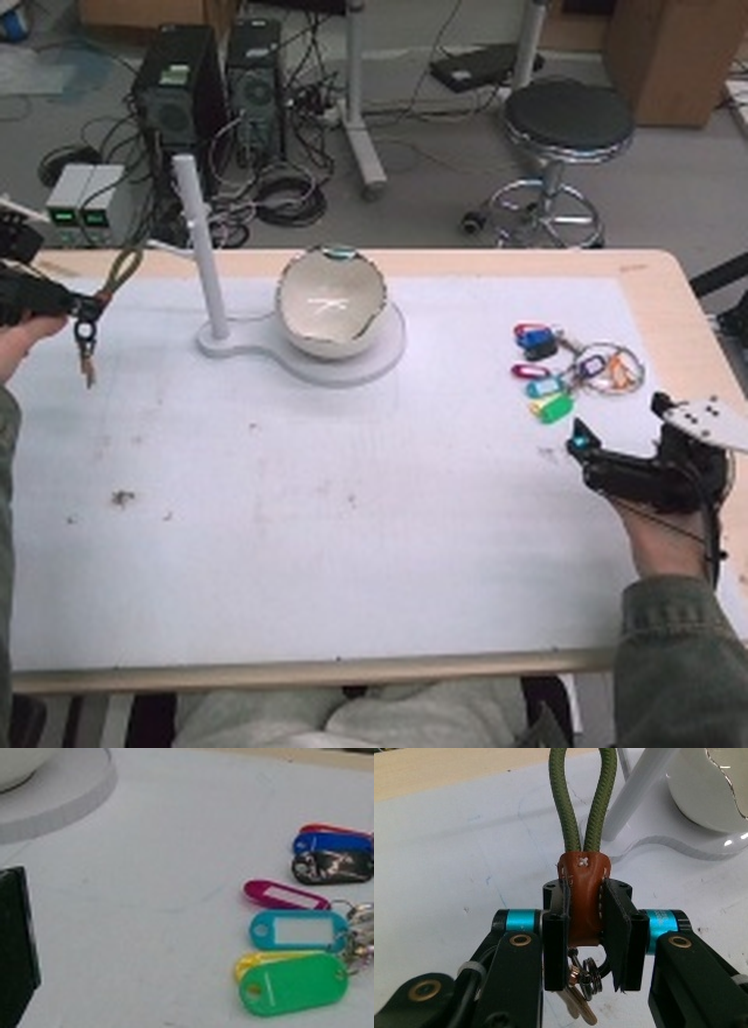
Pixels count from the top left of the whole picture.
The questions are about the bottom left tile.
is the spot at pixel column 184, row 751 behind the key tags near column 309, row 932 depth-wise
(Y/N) Y
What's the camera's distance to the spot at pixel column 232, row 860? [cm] I'd say 30.7 cm.
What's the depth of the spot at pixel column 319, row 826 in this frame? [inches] Depth: 12.8 in.
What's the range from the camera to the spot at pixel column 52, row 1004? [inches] The spot at pixel column 52, row 1004 sits about 9.1 in away.
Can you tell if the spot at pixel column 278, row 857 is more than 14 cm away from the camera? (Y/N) Y
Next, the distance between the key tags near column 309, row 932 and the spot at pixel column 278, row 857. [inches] ~2.8 in
